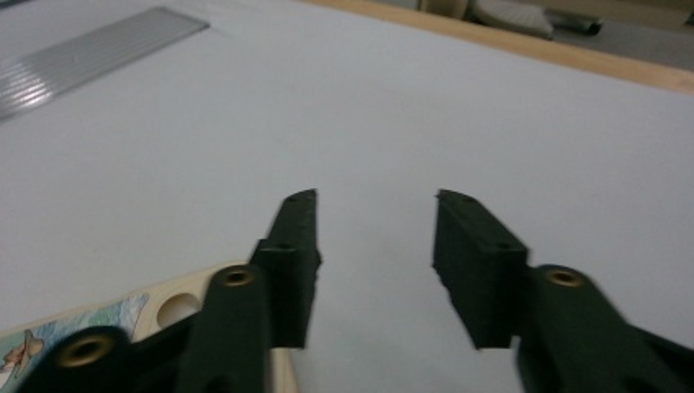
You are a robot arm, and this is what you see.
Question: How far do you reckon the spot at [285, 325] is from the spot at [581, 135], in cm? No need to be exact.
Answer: 26 cm

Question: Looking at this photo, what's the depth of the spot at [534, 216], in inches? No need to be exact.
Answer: 8 in

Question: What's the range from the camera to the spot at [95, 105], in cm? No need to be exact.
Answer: 28 cm

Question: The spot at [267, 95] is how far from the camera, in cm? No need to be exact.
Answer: 29 cm

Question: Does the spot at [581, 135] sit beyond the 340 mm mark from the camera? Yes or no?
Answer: no

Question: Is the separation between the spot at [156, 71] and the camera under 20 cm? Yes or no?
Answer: no

